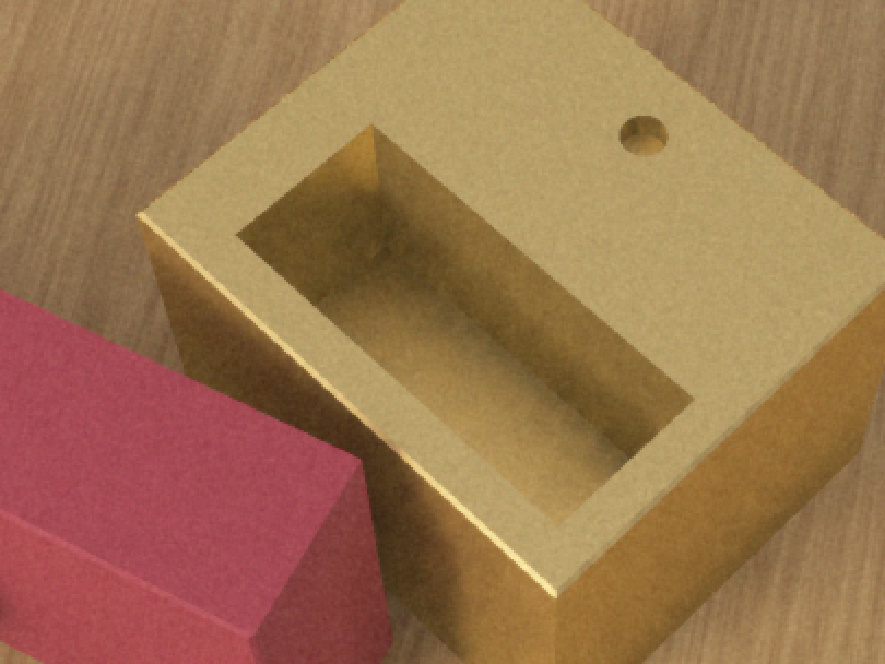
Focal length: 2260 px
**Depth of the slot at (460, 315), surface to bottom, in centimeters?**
2.6 centimetres

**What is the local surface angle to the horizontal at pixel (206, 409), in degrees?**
0°

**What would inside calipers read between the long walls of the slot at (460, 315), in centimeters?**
2.0 centimetres

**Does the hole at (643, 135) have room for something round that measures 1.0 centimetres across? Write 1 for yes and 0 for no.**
0

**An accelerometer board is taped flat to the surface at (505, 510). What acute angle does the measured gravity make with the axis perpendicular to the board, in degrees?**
0°

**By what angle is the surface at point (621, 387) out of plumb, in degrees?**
0°

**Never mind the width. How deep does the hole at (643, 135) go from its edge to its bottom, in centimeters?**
0.4 centimetres

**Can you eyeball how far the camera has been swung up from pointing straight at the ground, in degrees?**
29°

